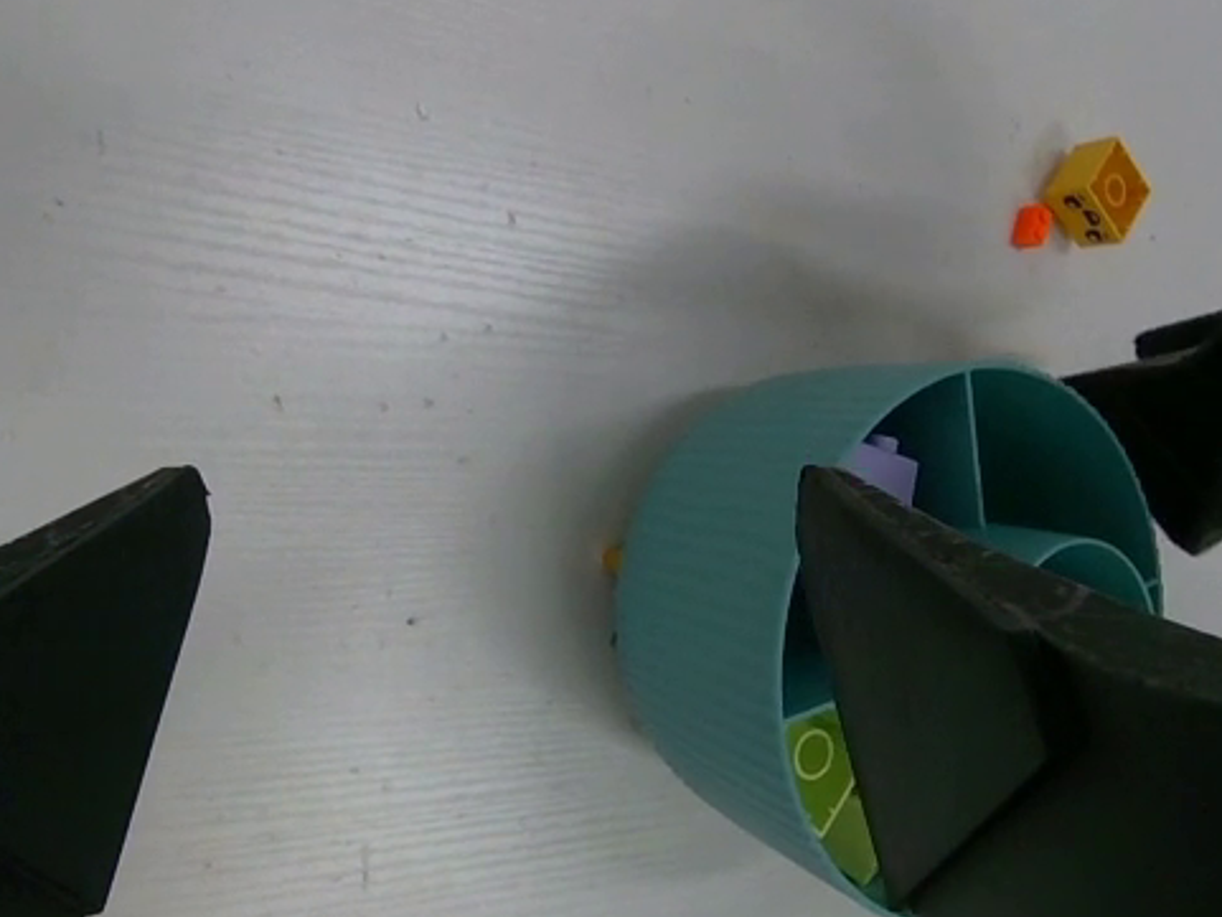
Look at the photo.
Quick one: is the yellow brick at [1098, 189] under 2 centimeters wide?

no

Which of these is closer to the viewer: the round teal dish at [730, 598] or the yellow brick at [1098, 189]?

The round teal dish is in front.

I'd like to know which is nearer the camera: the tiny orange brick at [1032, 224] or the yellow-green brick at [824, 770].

Looks like the yellow-green brick.

